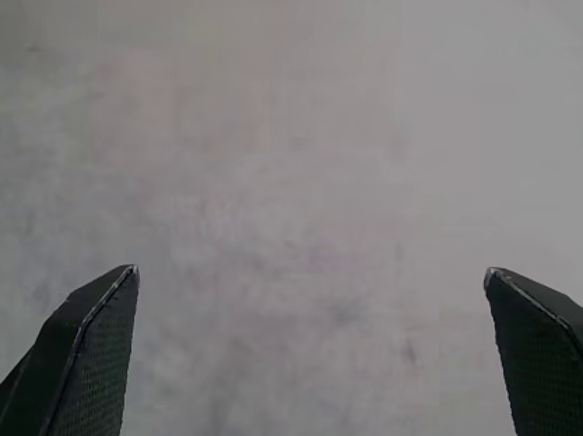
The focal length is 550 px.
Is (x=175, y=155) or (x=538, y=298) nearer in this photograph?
(x=538, y=298)

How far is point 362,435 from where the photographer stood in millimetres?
145

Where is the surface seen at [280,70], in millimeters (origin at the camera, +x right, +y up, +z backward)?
(-5, 60, -222)

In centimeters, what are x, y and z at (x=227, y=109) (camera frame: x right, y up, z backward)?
(-2.4, 4.2, -20.7)

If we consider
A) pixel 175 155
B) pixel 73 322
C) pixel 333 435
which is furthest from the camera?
pixel 175 155

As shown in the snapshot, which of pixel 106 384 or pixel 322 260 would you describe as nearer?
pixel 106 384

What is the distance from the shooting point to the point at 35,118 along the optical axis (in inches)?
7.56

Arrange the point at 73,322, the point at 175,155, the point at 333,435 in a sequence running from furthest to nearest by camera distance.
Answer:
the point at 175,155
the point at 333,435
the point at 73,322

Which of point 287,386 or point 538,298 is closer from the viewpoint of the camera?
point 538,298

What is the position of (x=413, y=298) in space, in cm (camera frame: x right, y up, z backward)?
(3.7, -2.4, -17.0)

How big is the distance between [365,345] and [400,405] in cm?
1.8

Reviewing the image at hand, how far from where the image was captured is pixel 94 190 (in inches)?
7.00

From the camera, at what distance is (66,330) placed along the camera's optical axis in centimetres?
7.7

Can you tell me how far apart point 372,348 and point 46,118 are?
0.138m

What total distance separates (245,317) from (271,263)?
0.067ft

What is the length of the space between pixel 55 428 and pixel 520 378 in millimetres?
71

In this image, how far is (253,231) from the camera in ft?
0.580

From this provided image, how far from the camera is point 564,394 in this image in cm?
8.0

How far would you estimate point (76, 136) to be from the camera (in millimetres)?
190

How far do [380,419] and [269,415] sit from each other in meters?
0.030

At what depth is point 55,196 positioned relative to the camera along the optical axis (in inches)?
6.88

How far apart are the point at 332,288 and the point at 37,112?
0.124 meters

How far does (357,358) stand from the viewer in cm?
15.7
